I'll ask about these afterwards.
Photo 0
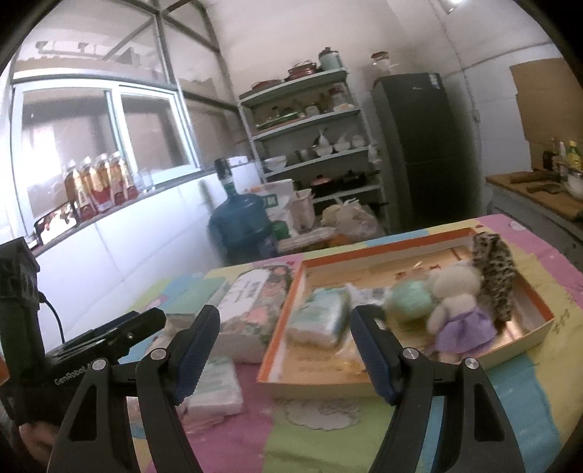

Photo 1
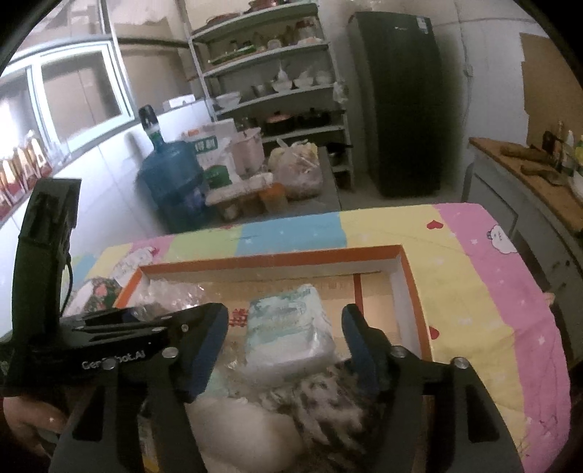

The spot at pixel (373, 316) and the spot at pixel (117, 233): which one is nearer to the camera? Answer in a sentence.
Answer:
Comparing the spot at pixel (373, 316) and the spot at pixel (117, 233), the smaller distance from the camera belongs to the spot at pixel (373, 316).
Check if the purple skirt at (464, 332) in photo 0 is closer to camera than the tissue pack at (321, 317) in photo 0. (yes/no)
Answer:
yes
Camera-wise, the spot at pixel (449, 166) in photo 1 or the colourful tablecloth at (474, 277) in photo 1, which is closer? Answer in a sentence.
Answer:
In the comparison between the spot at pixel (449, 166) in photo 1 and the colourful tablecloth at (474, 277) in photo 1, the closer to the camera is the colourful tablecloth at (474, 277) in photo 1.
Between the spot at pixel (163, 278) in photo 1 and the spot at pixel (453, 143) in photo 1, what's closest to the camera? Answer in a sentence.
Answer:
The spot at pixel (163, 278) in photo 1 and the spot at pixel (453, 143) in photo 1 differ in depth, and the closer of them is the spot at pixel (163, 278) in photo 1.
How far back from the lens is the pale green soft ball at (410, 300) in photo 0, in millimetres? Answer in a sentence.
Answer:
The pale green soft ball at (410, 300) in photo 0 has a depth from the camera of 194 millimeters.
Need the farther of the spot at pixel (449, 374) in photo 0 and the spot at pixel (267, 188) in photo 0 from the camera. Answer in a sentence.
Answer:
Between the spot at pixel (449, 374) in photo 0 and the spot at pixel (267, 188) in photo 0, the one lying at greater depth is the spot at pixel (267, 188) in photo 0.
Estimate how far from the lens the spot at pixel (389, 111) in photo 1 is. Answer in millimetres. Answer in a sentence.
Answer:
The spot at pixel (389, 111) in photo 1 appears at a camera distance of 1215 millimeters.
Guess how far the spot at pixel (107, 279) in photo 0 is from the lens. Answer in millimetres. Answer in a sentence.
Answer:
Along the camera's viewing axis, the spot at pixel (107, 279) in photo 0 is 476 millimeters out.
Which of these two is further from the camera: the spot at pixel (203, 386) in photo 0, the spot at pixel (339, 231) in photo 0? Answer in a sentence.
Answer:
When the spot at pixel (203, 386) in photo 0 and the spot at pixel (339, 231) in photo 0 are compared by camera distance, the farther is the spot at pixel (339, 231) in photo 0.
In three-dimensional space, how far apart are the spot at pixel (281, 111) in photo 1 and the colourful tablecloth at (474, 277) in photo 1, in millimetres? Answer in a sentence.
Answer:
The straight-line distance between the spot at pixel (281, 111) in photo 1 and the colourful tablecloth at (474, 277) in photo 1 is 1894 millimeters.
